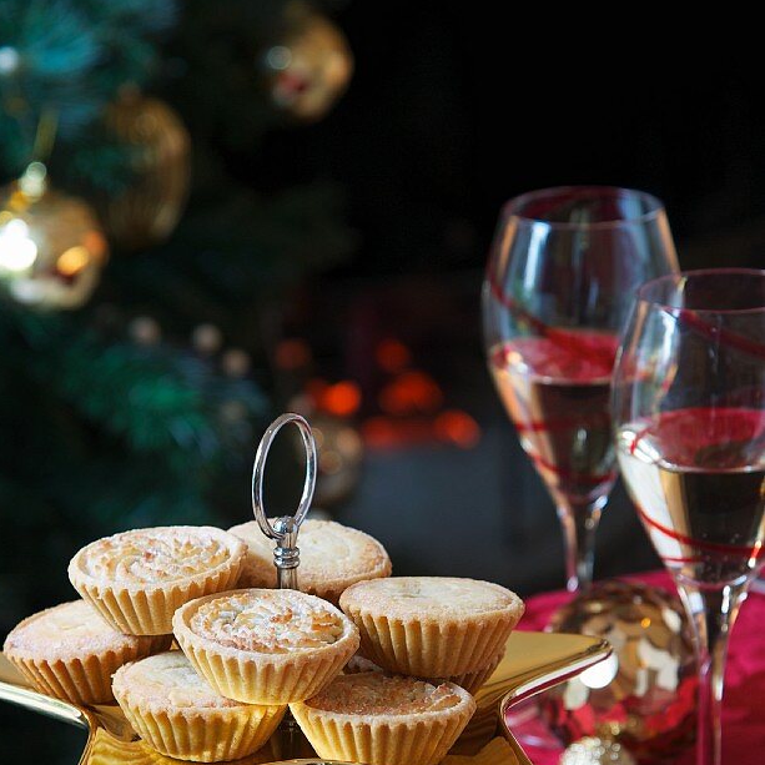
Does the wine glass at 568,335 surpass 0.04 meters in width?
A. No
B. Yes
Answer:
B.
What's the depth of the wine glass at 568,335 in this frame?
A. 1.981 meters
B. 3.683 meters
C. 0.573 meters
D. 1.065 meters
Answer:
D.
How wide is the gold bauble at 629,673, for grasping purposes?
A. 0.079 meters
B. 0.380 meters
C. 0.173 meters
D. 0.036 meters
Answer:
A.
Depth reading at the upper tier tray at 293,756?
A. 0.776 meters
B. 0.359 meters
Answer:
A.
